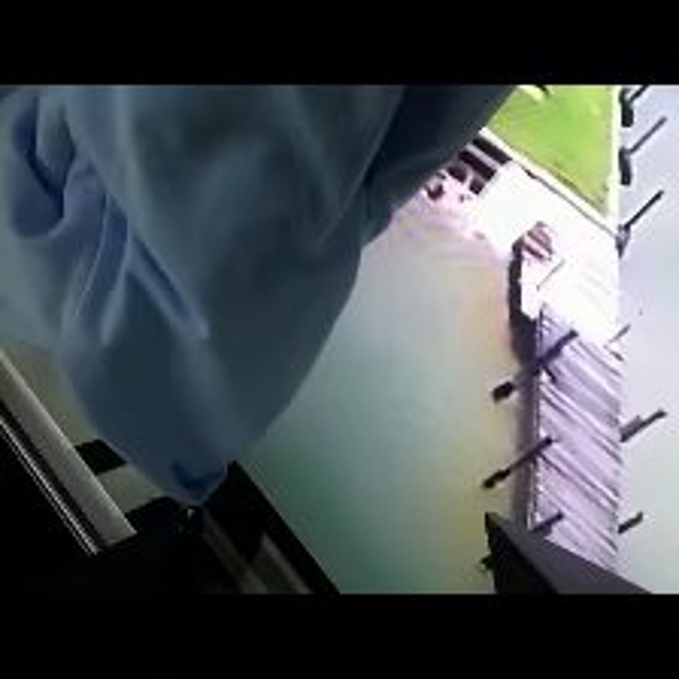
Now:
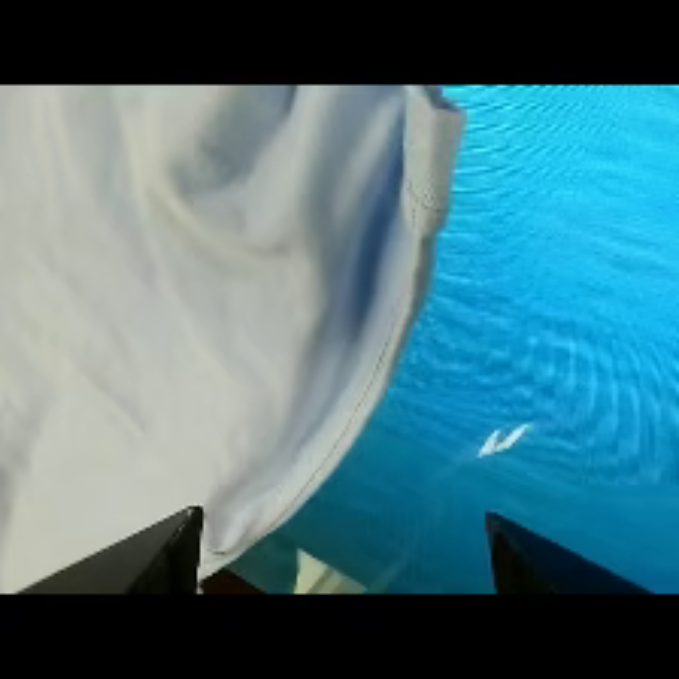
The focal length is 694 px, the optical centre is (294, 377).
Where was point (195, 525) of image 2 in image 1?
on the gripper
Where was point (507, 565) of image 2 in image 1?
on the gripper
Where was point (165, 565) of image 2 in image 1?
on the gripper
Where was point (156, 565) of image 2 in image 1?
on the gripper
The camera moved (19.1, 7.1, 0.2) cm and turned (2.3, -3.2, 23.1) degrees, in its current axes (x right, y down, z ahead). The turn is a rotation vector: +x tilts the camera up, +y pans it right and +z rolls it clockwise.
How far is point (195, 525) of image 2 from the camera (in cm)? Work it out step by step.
Same point in image 1: it moves with the camera, so can't triangulate
Estimated depth ≈ 18.7 cm
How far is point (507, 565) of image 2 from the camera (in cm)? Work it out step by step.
Same point in image 1: it moves with the camera, so can't triangulate
Estimated depth ≈ 17.3 cm
